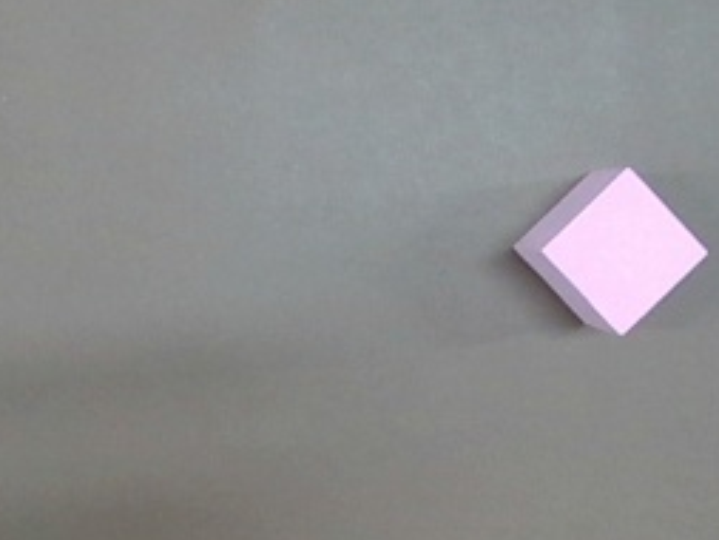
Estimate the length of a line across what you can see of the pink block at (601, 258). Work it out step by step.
Real size ≈ 6.7 cm
Opposite edges: (562, 298), (661, 199)
Apparent size = √((661 − 562)² + (298 − 199)²) = 140 px
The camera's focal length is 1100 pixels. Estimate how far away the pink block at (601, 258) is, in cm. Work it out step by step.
Distance = focal length × real size ÷ apparent size = 1100 × 6.7 ÷ 140 = 52.6 cm
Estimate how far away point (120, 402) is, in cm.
61.6
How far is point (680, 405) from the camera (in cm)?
61.0
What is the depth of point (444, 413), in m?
0.613
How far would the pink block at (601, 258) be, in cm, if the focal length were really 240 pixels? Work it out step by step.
Distance = focal length × real size ÷ apparent size = 240 × 6.7 ÷ 140 = 11.5 cm
